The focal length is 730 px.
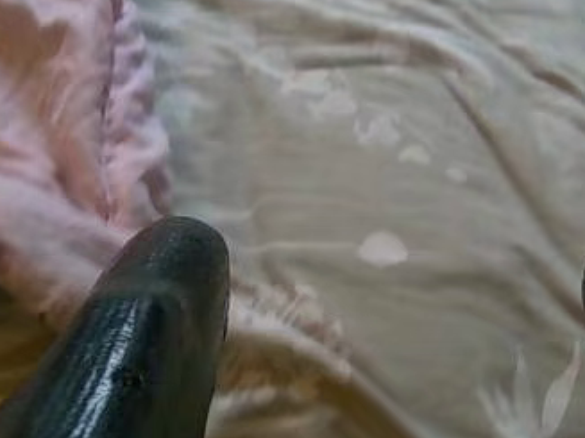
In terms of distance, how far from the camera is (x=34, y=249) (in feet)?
0.85

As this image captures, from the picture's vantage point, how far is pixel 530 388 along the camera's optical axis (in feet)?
0.99

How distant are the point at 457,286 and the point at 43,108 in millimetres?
200

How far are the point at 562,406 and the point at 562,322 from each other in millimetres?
39

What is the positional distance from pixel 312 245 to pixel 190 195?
65 millimetres

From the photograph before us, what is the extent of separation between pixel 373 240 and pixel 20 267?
0.508 ft

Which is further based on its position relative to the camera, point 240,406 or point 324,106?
point 324,106

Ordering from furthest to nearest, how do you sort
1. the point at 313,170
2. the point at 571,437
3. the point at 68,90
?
the point at 313,170
the point at 68,90
the point at 571,437

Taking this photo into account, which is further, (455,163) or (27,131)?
(455,163)

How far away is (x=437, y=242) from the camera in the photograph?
0.34 metres

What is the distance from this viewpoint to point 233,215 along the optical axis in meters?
0.34

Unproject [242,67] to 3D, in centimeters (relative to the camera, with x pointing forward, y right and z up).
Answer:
(40.6, -2.8, 8.5)

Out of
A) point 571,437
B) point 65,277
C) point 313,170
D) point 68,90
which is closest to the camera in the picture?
point 65,277

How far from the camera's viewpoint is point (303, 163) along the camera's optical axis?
0.36 meters

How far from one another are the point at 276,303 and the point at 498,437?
0.11 metres

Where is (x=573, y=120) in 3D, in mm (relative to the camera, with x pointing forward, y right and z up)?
(388, 156, 55)

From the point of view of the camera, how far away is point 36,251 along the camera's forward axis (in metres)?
0.26

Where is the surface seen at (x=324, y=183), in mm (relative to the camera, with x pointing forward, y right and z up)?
(358, 16, 18)

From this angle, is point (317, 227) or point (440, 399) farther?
point (317, 227)

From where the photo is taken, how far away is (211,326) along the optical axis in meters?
0.09

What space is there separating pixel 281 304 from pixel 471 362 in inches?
3.38

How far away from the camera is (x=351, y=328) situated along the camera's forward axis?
0.31 meters

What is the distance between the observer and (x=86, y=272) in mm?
266
